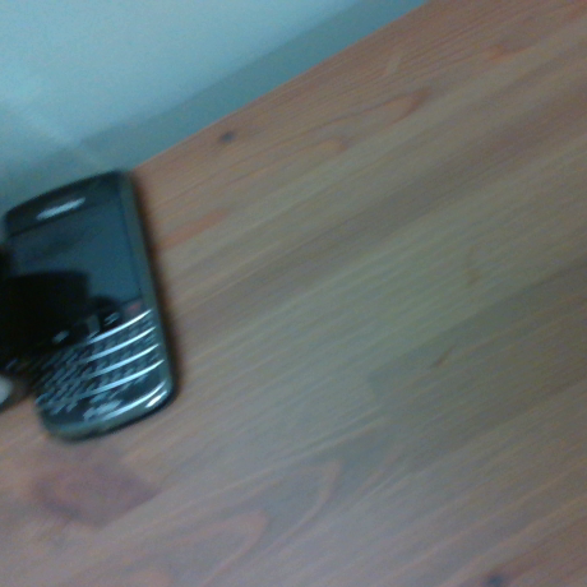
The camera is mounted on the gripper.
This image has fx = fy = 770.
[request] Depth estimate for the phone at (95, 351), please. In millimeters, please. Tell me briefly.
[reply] Estimated at 393 mm.
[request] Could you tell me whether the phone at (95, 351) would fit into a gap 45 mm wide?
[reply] no
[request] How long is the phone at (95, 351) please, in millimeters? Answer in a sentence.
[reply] I'd say 132 mm.
